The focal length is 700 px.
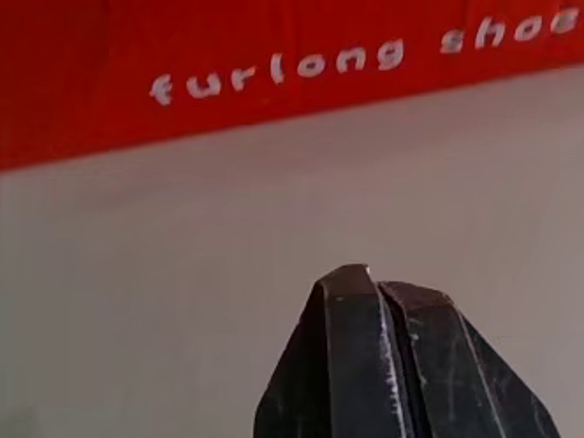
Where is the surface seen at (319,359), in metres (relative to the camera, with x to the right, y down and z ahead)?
(0.003, 0.015, 0.072)

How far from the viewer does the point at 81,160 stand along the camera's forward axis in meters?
0.182

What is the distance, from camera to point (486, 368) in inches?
2.82

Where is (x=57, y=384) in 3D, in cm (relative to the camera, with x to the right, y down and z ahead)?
(-5.1, 3.6, 15.1)

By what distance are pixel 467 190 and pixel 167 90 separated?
7.5cm

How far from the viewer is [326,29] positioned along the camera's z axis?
0.157m

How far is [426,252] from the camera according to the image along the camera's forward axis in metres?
0.159

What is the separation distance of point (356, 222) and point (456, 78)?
49 millimetres

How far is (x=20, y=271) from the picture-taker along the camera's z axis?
0.166 meters

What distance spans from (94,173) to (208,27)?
0.052 m

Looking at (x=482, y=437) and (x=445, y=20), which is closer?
(x=482, y=437)

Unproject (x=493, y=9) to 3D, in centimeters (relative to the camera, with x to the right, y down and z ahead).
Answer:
(4.6, -4.8, 16.1)

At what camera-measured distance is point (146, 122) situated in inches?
6.87

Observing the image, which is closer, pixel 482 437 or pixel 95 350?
pixel 482 437

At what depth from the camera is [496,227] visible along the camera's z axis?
160 millimetres

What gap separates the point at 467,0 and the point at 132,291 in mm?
100

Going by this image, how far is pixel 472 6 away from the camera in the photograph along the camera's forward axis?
0.522 feet

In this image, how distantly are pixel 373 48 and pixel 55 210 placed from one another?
0.285 feet

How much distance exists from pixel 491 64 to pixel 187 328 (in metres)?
0.101

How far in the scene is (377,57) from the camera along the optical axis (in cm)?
16.9

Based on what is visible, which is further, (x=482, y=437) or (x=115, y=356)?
(x=115, y=356)
